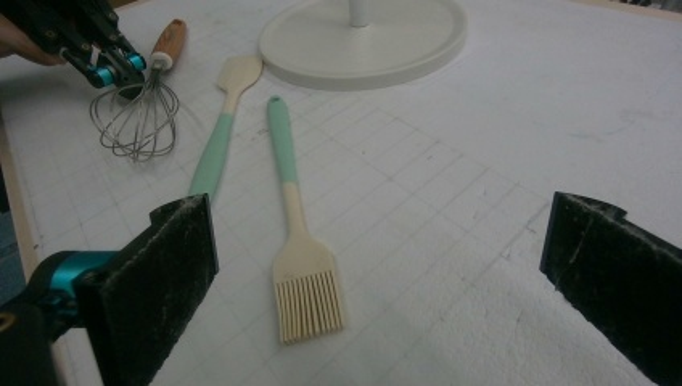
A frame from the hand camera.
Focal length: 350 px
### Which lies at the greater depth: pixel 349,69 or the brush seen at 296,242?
Pixel 349,69

